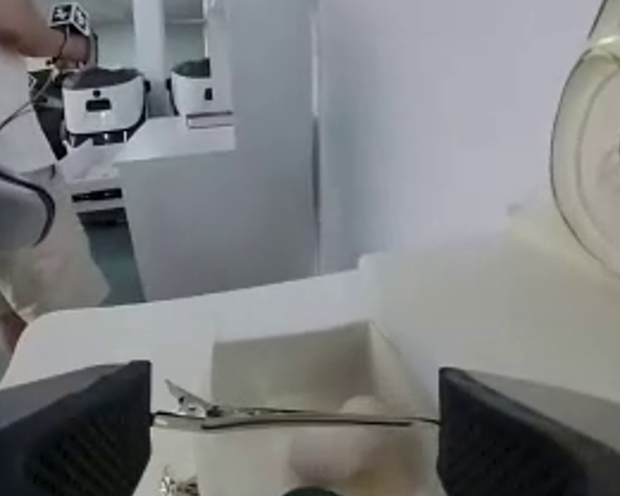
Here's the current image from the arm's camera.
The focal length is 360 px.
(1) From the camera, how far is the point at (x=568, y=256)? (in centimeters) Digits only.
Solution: 20.3
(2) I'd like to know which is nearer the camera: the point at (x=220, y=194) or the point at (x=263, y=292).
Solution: point at (x=263, y=292)
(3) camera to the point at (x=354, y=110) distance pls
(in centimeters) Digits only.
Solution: 72.8
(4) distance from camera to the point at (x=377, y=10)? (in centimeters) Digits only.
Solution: 54.0
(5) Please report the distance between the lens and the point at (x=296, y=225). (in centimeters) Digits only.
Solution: 115.3
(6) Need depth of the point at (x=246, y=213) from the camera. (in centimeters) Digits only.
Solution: 108.5
